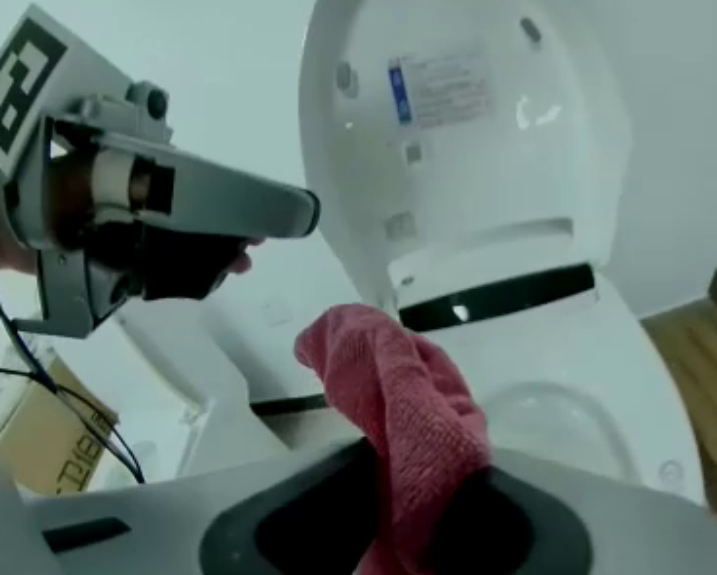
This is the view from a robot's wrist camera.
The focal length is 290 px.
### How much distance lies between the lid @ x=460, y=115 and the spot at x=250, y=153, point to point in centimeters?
I get 38.1 cm.

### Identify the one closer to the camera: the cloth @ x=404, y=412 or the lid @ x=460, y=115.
Going with the cloth.

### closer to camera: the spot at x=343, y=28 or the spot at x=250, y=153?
The spot at x=343, y=28 is nearer.

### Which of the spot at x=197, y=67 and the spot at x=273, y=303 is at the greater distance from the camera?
The more distant is the spot at x=273, y=303.

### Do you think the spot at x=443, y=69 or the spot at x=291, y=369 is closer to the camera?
The spot at x=443, y=69.

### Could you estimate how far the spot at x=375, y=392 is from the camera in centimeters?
Roughly 9.7 cm.

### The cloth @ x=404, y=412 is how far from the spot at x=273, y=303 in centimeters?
They're about 71.7 cm apart.

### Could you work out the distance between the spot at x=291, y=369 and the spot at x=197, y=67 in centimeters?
Around 81.1 cm, point to point.

